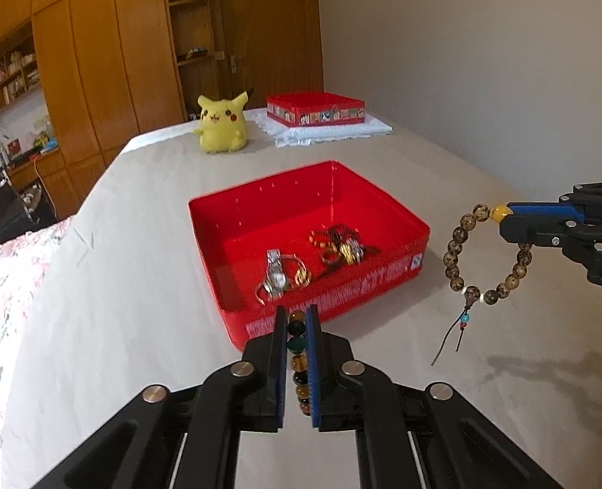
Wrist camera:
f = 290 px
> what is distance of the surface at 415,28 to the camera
about 112.0cm
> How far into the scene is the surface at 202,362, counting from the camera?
about 26.3cm
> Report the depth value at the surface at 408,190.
about 50.2cm
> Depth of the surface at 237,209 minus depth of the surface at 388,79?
about -112.3cm
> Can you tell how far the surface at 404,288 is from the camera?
about 32.6cm
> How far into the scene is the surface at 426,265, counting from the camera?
about 35.3cm
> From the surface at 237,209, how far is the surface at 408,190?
about 31.3cm
